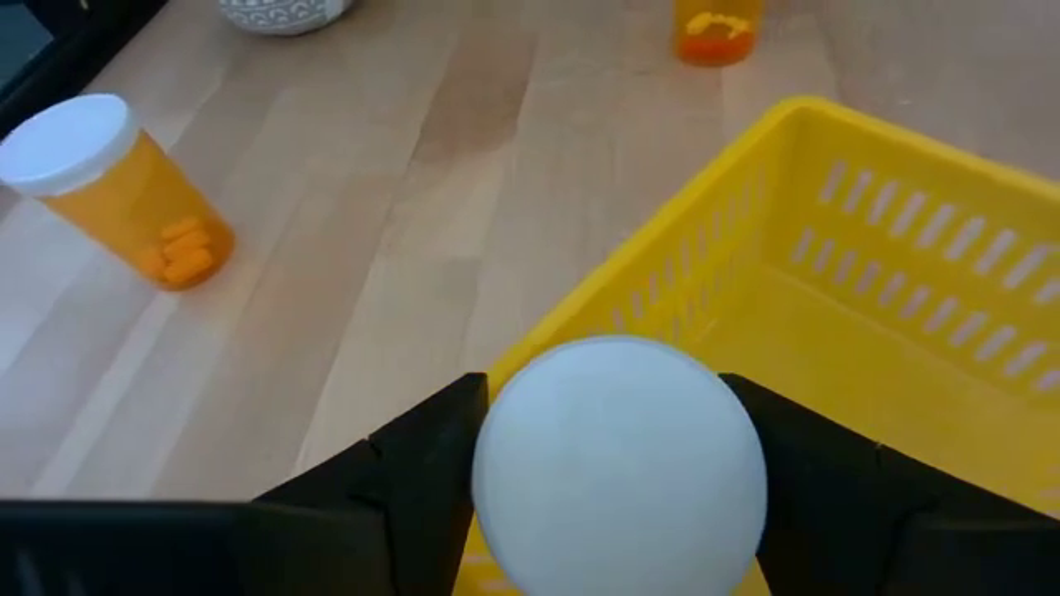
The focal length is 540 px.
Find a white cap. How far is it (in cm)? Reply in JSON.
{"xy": [618, 464], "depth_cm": 7.8}
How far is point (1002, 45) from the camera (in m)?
0.23
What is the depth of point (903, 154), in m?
0.13
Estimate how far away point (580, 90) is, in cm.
25.3
